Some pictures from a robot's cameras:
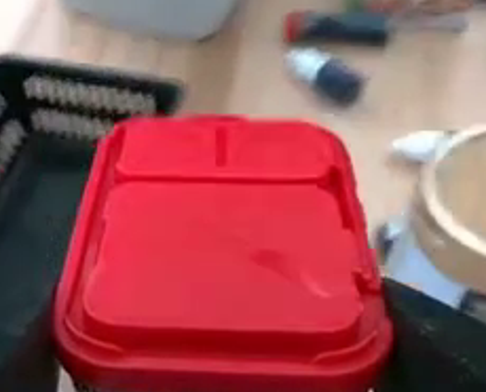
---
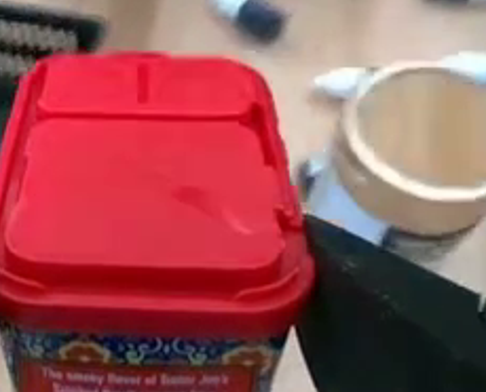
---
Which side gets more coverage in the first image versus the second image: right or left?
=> left
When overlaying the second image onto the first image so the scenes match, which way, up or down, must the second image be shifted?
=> down
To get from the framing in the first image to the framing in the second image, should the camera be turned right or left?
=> right
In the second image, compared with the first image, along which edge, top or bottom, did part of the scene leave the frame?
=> top
